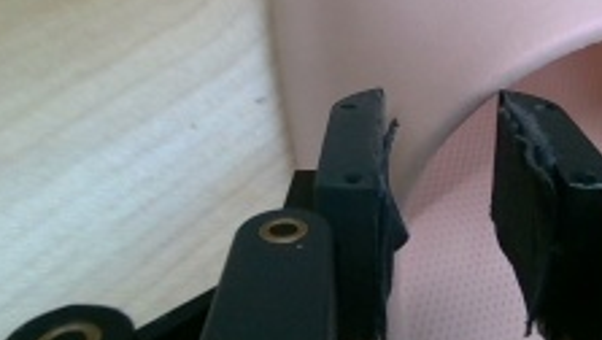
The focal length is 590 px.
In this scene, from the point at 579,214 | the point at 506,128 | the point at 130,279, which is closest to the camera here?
the point at 579,214

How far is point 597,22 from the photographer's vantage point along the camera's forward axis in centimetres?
9.6

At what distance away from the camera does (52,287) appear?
150 millimetres

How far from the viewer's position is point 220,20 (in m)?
0.171

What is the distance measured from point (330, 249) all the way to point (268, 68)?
0.107 m

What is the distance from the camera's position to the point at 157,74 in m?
0.165

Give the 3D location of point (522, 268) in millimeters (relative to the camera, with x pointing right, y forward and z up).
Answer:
(34, 87, -15)

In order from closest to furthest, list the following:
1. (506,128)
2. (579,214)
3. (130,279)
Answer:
1. (579,214)
2. (506,128)
3. (130,279)

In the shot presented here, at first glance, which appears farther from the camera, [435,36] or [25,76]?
[25,76]

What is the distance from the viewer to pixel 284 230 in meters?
0.075

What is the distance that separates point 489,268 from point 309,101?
7.0cm

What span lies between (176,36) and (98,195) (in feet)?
0.158

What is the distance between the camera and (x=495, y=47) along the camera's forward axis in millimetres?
92

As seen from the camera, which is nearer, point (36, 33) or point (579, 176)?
point (579, 176)

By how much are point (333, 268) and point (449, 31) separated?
0.055 meters

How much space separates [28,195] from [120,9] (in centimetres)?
5.5

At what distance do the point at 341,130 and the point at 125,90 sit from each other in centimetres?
9.0

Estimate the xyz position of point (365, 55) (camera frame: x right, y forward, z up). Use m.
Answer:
(0.014, 0.123, 0.024)

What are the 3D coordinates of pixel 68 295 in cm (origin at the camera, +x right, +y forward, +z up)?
(-5.4, 15.0, -3.0)

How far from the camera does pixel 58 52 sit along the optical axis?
0.163m

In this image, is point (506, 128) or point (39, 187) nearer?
point (506, 128)

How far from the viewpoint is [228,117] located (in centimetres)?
16.5

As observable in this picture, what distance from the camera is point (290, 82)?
6.35 inches
